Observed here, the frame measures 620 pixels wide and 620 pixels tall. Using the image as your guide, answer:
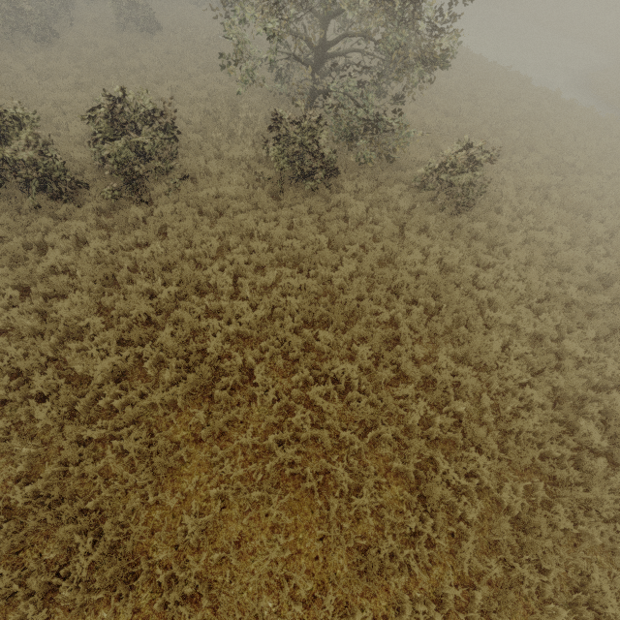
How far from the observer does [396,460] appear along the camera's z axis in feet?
21.0

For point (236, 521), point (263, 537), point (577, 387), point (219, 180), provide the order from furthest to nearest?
1. point (219, 180)
2. point (577, 387)
3. point (236, 521)
4. point (263, 537)

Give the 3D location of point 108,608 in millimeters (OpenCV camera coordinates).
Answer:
(-3120, 4617, 4789)

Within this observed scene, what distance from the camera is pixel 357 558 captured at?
5.38m

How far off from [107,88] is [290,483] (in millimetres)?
19267

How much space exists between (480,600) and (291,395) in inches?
190

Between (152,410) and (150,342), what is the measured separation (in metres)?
1.52

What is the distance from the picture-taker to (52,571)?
4.98 m

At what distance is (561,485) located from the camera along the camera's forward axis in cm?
658

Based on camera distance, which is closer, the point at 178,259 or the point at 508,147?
the point at 178,259

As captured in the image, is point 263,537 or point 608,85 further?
point 608,85

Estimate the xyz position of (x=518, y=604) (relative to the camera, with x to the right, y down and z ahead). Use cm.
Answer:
(344, 485, 510)

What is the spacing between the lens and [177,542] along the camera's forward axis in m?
5.36

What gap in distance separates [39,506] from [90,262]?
5.73m

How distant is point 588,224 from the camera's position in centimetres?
1242

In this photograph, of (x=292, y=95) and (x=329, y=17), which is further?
(x=292, y=95)

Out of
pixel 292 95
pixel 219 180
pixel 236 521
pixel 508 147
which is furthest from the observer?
pixel 292 95

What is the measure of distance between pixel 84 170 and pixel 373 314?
37.9 feet

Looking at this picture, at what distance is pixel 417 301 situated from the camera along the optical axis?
30.6ft

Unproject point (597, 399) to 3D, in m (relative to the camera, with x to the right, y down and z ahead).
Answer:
(7.17, 2.24, 7.73)

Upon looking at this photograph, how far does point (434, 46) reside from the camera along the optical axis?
9.20 metres

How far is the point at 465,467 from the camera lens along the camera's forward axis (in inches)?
252
